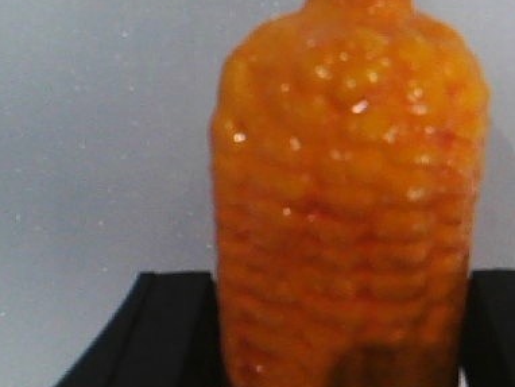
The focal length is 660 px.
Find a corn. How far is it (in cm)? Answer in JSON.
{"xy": [351, 117], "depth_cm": 8.7}
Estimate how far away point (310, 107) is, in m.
0.09
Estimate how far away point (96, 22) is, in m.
0.13
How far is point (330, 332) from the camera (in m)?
0.09
